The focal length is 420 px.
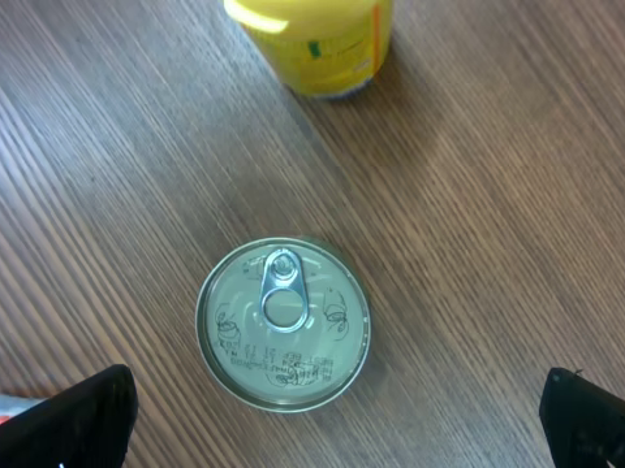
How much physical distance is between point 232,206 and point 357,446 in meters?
0.14

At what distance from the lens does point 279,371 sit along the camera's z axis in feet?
0.60

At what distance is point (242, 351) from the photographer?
184 mm

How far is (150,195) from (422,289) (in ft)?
0.47

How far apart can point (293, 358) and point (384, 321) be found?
0.05 metres

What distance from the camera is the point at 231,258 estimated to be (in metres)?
0.18

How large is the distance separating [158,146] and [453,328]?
17.2cm

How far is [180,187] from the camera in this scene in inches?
8.50

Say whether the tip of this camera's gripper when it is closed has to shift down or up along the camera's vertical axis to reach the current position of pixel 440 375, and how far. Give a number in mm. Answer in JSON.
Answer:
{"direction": "down", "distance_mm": 35}

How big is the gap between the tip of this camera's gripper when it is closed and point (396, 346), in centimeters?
11.8

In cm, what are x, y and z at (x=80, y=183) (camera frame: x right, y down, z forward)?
(-11.9, -2.6, 22.3)

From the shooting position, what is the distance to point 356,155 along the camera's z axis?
203 millimetres

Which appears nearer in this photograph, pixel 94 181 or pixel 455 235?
pixel 455 235

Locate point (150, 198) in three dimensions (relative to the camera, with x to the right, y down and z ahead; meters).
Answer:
(-0.081, -0.018, 0.218)

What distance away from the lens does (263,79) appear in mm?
207

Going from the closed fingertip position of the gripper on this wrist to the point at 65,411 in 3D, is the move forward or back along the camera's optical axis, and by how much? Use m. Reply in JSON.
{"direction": "back", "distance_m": 0.020}

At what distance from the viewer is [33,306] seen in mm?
231

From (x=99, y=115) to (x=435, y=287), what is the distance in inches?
7.45

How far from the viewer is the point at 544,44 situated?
0.19 metres

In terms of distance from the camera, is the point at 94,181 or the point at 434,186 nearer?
the point at 434,186

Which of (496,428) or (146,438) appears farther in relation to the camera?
(146,438)

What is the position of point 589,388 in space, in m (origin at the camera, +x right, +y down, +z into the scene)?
(0.053, 0.029, 0.076)

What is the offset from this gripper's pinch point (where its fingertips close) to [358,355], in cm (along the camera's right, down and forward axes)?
(1.4, 1.8, 8.6)

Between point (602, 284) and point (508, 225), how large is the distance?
5.2 cm

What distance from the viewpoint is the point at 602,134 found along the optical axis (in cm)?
18.7
